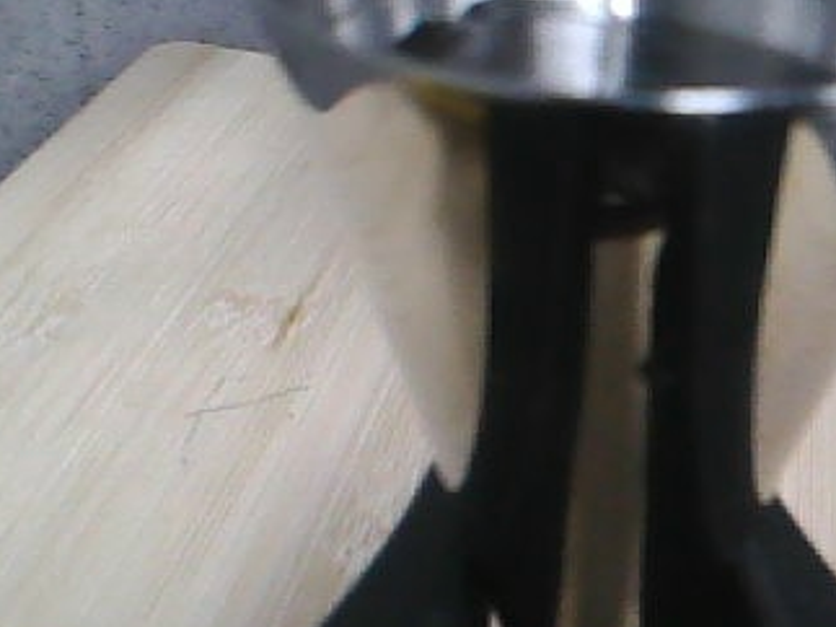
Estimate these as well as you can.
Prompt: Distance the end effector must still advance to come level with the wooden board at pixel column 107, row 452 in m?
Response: 0.08

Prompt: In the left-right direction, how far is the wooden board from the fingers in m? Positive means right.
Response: -0.08

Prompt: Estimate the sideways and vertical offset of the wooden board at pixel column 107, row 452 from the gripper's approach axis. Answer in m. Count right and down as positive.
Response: (-0.08, 0.04)

